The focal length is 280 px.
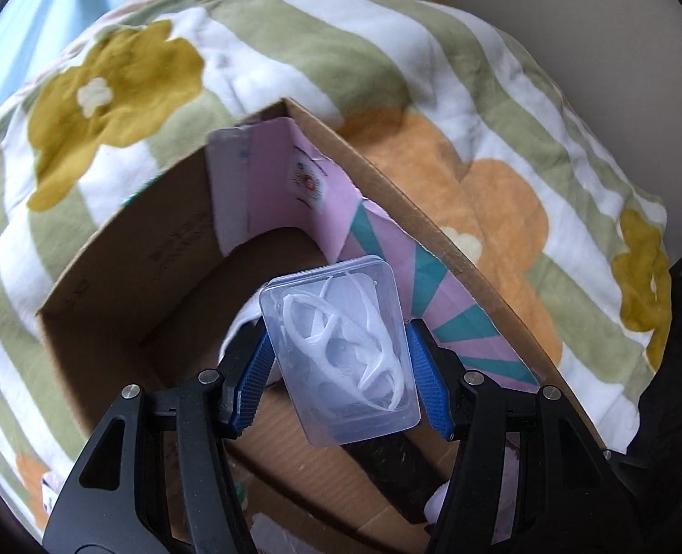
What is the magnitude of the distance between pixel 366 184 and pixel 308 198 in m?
0.059

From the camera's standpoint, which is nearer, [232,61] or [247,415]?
[247,415]

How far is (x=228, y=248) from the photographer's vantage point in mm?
168

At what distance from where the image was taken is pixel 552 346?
19.0 centimetres

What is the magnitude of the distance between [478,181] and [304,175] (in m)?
0.176

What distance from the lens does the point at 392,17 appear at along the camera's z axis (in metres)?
0.182

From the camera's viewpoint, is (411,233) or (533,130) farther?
(533,130)

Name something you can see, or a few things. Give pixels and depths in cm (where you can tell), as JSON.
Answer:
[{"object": "open cardboard box", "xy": [125, 266], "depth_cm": 11.1}, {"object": "striped flower-print blanket", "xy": [478, 125], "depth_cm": 23.4}, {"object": "clear plastic case", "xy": [340, 355]}]

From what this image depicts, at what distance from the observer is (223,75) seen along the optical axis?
0.568ft

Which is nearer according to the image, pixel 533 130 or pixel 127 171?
pixel 127 171

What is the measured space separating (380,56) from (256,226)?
0.177 metres

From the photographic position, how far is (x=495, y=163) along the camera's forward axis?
23.4 cm

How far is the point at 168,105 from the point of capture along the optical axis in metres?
0.165

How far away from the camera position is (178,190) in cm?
11.1

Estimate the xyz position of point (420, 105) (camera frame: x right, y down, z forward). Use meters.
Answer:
(0.074, -0.156, 0.215)

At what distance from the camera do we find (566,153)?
0.233 m

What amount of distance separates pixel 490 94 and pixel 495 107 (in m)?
0.017

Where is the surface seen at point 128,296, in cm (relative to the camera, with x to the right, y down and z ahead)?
(-12.0, 1.4, 12.4)
